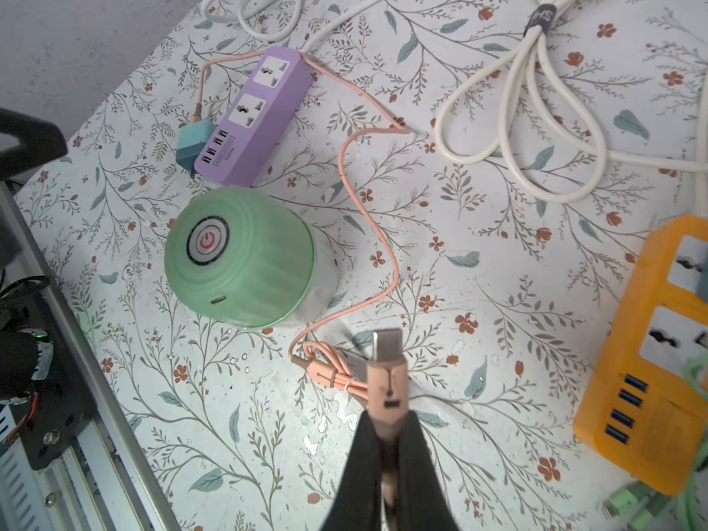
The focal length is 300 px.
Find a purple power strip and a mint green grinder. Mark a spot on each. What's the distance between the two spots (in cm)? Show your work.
Purple power strip: pixel (237, 150), depth ≈ 30.5 cm
Mint green grinder: pixel (249, 264), depth ≈ 17.1 cm
Difference across the image ≈ 13.1 cm
Depth difference = 30.5 - 17.1 = 13.4 cm
Distance = √(difference across the image² + depth difference²) = √(13.1² + 13.4²) = 18.7 cm
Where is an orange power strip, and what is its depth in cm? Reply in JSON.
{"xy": [641, 417], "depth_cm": 17.8}
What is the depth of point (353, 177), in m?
0.30
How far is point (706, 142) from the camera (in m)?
0.23
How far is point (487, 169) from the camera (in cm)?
27.3
